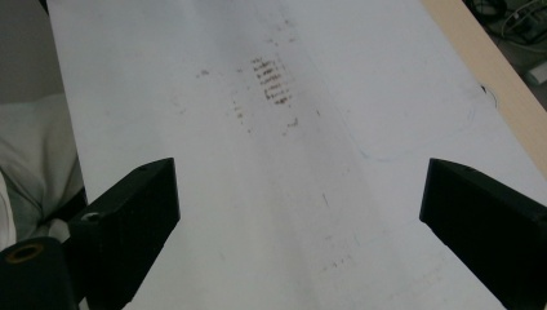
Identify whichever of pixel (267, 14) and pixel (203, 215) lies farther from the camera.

pixel (267, 14)

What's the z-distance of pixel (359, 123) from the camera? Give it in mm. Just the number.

345

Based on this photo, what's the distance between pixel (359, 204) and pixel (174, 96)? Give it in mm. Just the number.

251

